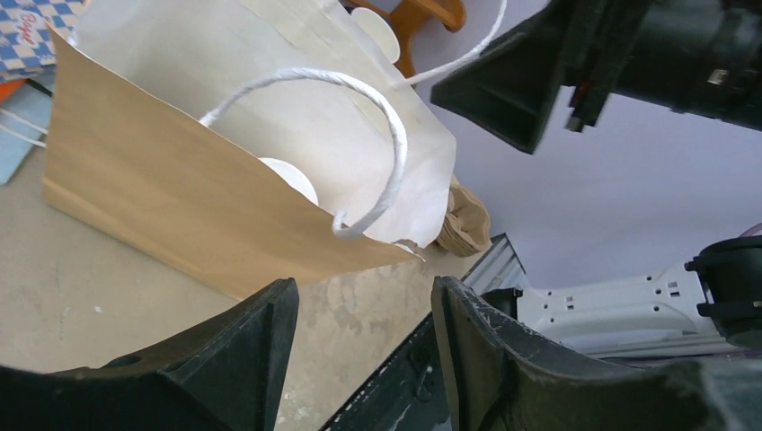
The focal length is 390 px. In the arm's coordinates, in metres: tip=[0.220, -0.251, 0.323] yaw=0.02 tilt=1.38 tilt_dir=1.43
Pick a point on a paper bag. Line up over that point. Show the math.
Paper bag: at (167, 183)
Spot straight below the gripper: (164, 365)
Error right in the image ~ -0.061 m
Error up in the image ~ 0.085 m
Image right, in the arm's axes = (cos(yaw), sin(yaw)) = (cos(0.02), sin(0.02)) = (1.000, 0.020)
Image up, in the arm's axes = (-sin(yaw), cos(yaw)) = (-0.020, 1.000)
Move = error right * image right + error up * image up = -0.061 * (1.000, 0.020) + 0.085 * (-0.020, 1.000) = (-0.063, 0.084) m
Goal = tip + move = (0.220, -0.251) + (-0.063, 0.084) = (0.157, -0.167) m
Distance to move = sqrt((-0.063)**2 + 0.084**2) = 0.105 m
Lined up to begin with (within 0.02 m)? 0.105 >= 0.02, so no
